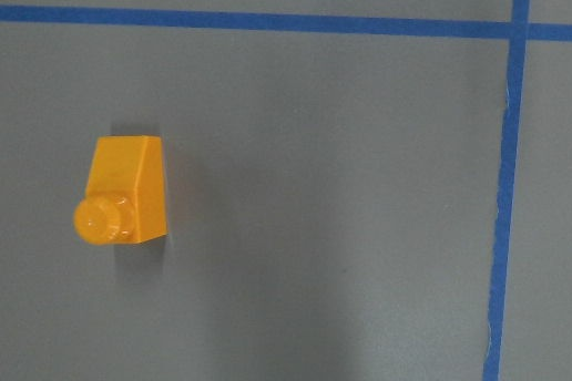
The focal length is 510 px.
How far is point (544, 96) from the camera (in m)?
0.31
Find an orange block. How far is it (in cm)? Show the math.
Location: (122, 209)
Edge pixels: (85, 191), (163, 188)
Apparent size = sqrt((163 - 85)**2 + (191 - 188)**2) = 78 px
True size ~ 4.4 cm
Depth = focal length * true size / apparent size = 510 * 4.4 / 78 = 28.8 cm
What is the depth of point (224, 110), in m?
0.32
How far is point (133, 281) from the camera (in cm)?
33.7
